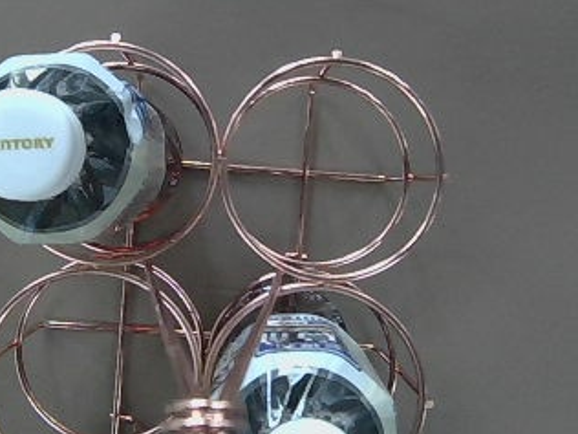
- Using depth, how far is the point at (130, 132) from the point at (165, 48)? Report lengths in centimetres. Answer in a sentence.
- The distance of the point at (130, 132) from the point at (165, 48) is about 15.3 cm.
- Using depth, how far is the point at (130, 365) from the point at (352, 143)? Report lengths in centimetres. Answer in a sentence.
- The distance of the point at (130, 365) from the point at (352, 143) is about 16.2 cm.
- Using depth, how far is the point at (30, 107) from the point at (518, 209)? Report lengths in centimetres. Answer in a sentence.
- The distance of the point at (30, 107) from the point at (518, 209) is about 27.4 cm.
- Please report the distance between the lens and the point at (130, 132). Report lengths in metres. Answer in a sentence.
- The point at (130, 132) is at a depth of 0.292 m.
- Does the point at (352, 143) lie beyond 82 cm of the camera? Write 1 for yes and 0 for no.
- 0
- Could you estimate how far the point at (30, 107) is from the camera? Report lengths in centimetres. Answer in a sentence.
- The estimated depth of the point at (30, 107) from the camera is 26.6 cm.
